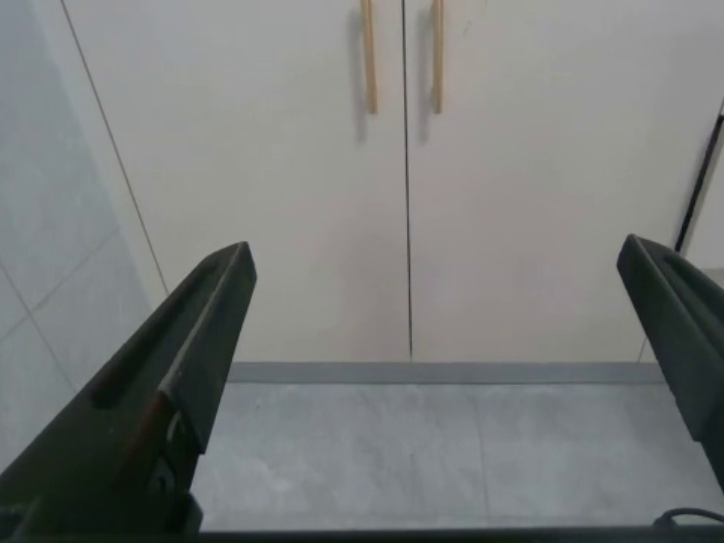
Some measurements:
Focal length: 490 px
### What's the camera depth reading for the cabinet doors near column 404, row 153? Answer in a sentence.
From where the picture was taken, the cabinet doors near column 404, row 153 are about 687 mm away.

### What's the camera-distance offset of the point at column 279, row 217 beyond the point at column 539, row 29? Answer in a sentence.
With the point at column 539, row 29 set to zero depth, the point at column 279, row 217 sits at 193 mm.

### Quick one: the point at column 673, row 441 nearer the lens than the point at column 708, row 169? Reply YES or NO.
NO.

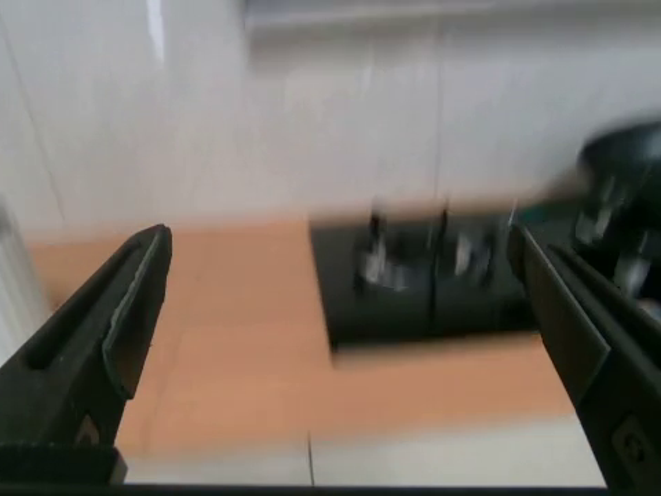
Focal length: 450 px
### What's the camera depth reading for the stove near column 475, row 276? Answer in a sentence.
From where the picture was taken, the stove near column 475, row 276 is about 643 mm away.

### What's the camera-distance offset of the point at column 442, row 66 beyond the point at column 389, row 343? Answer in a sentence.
With the point at column 389, row 343 set to zero depth, the point at column 442, row 66 sits at 357 mm.

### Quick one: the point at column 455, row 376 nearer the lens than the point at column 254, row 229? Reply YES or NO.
YES.

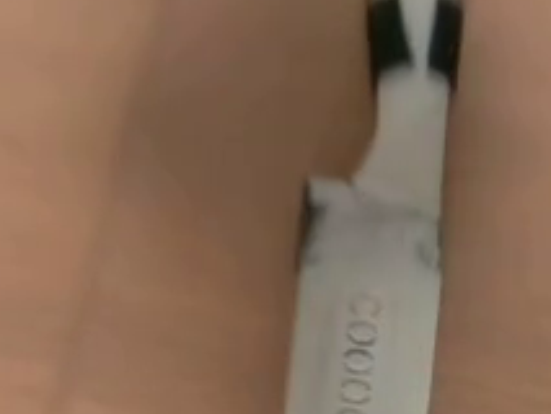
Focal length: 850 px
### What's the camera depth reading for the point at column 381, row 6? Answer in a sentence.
From where the picture was taken, the point at column 381, row 6 is about 306 mm away.

